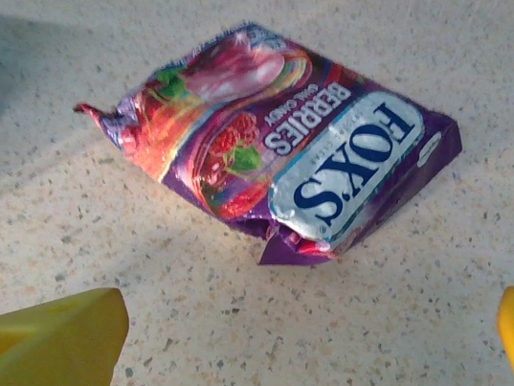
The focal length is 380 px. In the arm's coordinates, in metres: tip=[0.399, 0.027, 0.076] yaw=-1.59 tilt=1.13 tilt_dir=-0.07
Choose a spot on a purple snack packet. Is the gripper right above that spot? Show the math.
Purple snack packet: at (284, 149)
Spot straight below the gripper: (294, 363)
Offset right in the image ≈ -0.008 m
Offset up in the image ≈ 0.070 m
Image right, in the arm's axes = (cos(yaw), sin(yaw)) = (cos(-1.59), sin(-1.59)) = (-0.019, -1.000)
Image up, in the arm's axes = (-sin(yaw), cos(yaw)) = (1.000, -0.019)
Move = offset right * image right + offset up * image up = -0.008 * (-0.019, -1.000) + 0.070 * (1.000, -0.019) = (0.070, 0.007) m
Goal = tip + move = (0.399, 0.027) + (0.070, 0.007) = (0.469, 0.034) m
Length of the move = sqrt(0.070^2 + 0.007^2) = 0.070 m
Lined up (within 0.02 m)? 0.070 >= 0.02, so no
